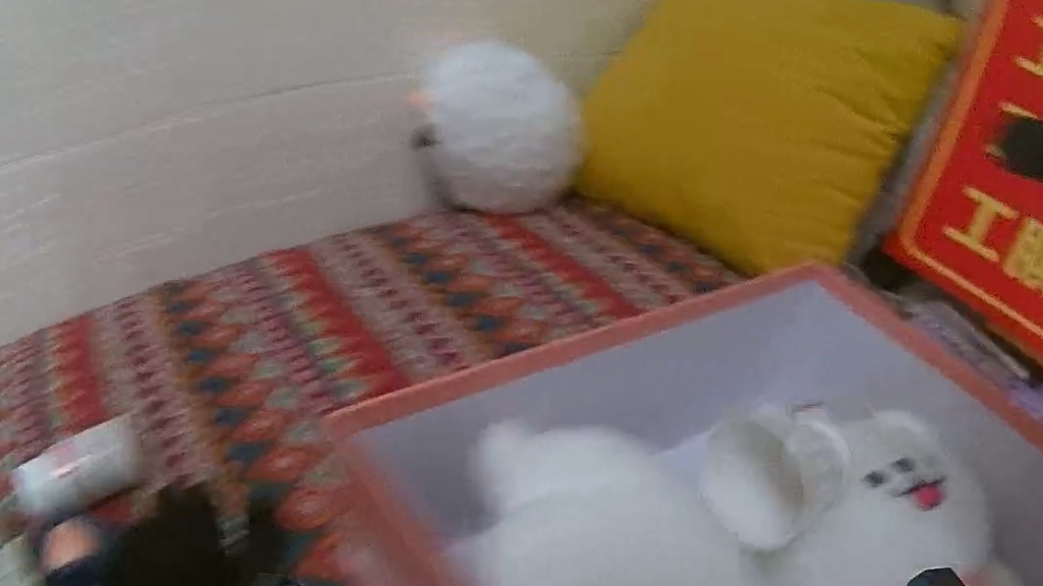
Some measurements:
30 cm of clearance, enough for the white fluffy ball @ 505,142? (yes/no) yes
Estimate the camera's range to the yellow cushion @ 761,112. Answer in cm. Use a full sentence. The distance between the lens and the yellow cushion @ 761,112 is 69.0 cm.
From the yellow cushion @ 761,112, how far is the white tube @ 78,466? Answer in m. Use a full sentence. The yellow cushion @ 761,112 and the white tube @ 78,466 are 0.661 m apart.
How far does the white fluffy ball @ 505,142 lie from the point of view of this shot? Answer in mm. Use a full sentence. Relative to the camera, the white fluffy ball @ 505,142 sits at a depth of 678 mm.
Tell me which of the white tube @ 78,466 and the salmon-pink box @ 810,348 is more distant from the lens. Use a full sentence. Of the white tube @ 78,466 and the salmon-pink box @ 810,348, the one farther from the camera is the salmon-pink box.
